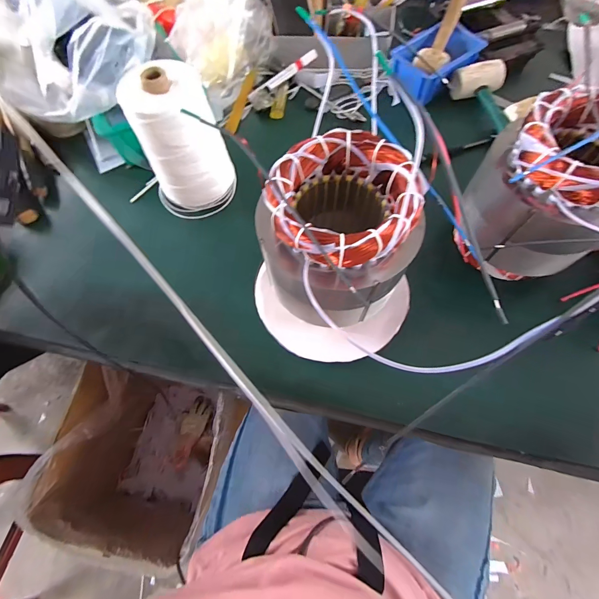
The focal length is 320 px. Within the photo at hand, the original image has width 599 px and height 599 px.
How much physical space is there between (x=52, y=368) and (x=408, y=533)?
4.468ft

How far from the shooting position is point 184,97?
0.39 m

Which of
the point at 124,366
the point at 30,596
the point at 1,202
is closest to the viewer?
the point at 1,202

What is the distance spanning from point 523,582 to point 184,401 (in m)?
1.09

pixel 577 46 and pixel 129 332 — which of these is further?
pixel 577 46

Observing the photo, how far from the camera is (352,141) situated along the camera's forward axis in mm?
290

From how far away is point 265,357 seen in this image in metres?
0.40

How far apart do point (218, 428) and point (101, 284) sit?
14.85 inches

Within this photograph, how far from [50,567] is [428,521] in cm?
113.3

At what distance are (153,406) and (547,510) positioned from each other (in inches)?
49.37

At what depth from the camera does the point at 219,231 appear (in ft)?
1.69

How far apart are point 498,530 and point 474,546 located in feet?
2.30

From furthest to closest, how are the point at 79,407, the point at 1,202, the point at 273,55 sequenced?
the point at 79,407 → the point at 273,55 → the point at 1,202

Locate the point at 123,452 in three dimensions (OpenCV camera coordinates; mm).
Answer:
(-513, 447, 921)

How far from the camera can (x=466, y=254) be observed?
0.43m

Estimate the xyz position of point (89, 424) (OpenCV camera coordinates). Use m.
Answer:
(-0.485, 0.290, 0.731)

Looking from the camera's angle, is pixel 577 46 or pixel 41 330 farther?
pixel 577 46

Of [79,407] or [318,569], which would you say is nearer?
[318,569]

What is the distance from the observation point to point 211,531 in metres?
0.50

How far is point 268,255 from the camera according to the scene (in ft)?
0.99

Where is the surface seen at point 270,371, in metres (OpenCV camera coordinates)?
(-0.036, 0.090, 0.393)

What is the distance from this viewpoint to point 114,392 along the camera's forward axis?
31.46 inches

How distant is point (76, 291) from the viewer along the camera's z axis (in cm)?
44.7
